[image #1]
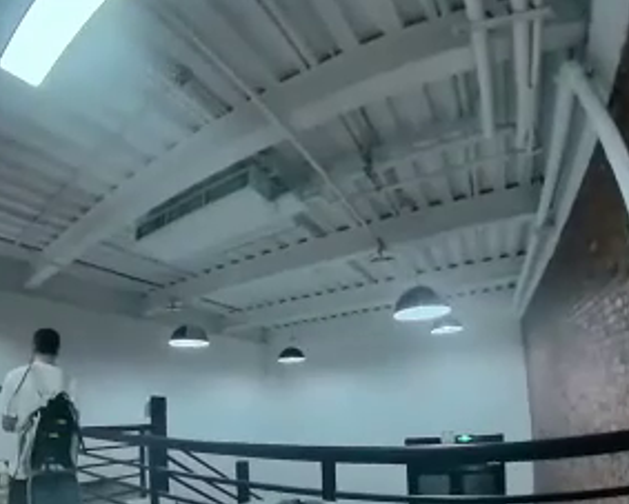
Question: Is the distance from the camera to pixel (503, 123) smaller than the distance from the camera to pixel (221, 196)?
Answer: Yep

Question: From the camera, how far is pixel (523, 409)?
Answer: 4.97 meters

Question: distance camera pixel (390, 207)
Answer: 3.47 meters

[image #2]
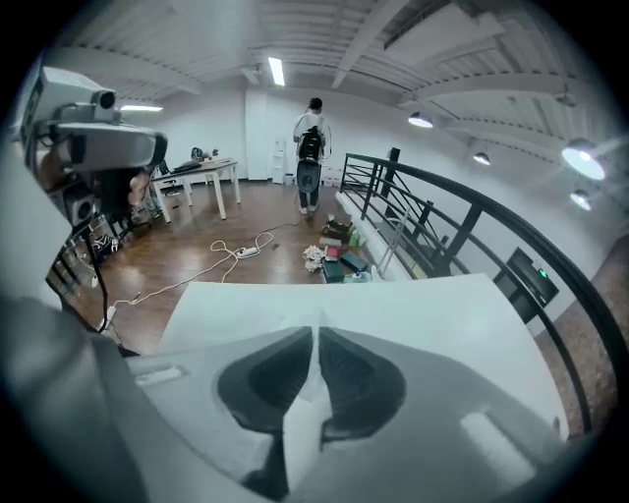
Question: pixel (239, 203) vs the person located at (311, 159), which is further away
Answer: Pixel (239, 203)

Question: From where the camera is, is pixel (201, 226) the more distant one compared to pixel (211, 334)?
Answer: Yep

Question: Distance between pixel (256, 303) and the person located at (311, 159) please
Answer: 2.12 meters

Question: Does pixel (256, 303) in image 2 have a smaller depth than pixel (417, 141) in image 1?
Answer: Yep

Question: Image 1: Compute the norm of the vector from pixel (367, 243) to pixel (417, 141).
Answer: 1.39 meters

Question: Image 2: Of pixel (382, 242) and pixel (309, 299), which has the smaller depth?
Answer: Pixel (309, 299)

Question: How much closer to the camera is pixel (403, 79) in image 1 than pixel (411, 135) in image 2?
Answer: 1.72 meters

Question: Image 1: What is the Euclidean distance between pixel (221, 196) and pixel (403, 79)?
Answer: 1.52 meters

